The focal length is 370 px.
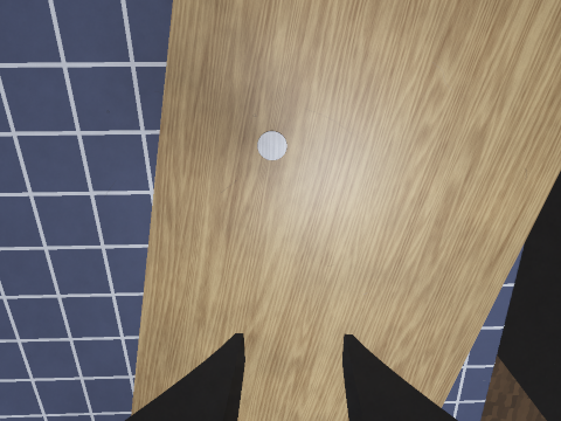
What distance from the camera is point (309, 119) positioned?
228 mm

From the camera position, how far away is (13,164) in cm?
23.8

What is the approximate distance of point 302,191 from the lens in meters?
0.24

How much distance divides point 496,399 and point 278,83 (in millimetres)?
1735

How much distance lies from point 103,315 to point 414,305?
9.17 inches

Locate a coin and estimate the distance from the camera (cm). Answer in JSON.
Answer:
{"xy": [271, 145], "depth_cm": 23.1}

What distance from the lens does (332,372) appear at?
301 millimetres

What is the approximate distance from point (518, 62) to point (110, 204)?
268mm

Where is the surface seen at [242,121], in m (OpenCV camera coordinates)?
(-0.023, -0.055, 0.228)

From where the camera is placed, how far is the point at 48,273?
26.7cm

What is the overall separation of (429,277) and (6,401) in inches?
13.88

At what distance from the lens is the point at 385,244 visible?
26.0 cm

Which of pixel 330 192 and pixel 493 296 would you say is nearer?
pixel 330 192

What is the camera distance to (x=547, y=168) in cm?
24.0

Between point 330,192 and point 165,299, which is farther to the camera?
point 165,299

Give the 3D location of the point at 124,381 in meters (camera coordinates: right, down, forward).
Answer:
(-0.126, 0.138, 0.304)

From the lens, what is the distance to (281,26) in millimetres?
209

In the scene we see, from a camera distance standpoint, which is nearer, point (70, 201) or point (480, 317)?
point (70, 201)
